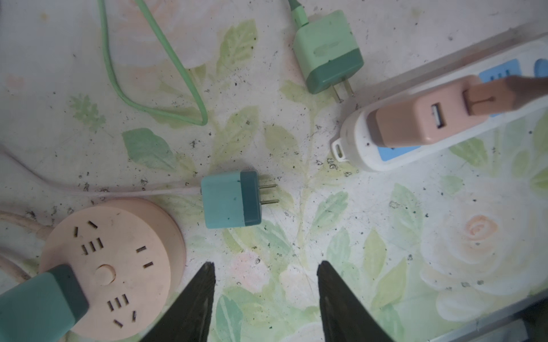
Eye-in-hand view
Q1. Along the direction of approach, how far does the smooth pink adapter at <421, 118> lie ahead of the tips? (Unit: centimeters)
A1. 4 cm

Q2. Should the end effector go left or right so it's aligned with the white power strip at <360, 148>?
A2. right

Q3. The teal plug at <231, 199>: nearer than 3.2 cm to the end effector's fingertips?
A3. no

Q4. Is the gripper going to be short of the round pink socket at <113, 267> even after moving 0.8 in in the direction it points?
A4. yes

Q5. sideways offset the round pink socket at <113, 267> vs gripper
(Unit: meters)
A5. left: 0.12 m

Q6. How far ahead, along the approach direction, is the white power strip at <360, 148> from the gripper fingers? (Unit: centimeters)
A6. 8 cm

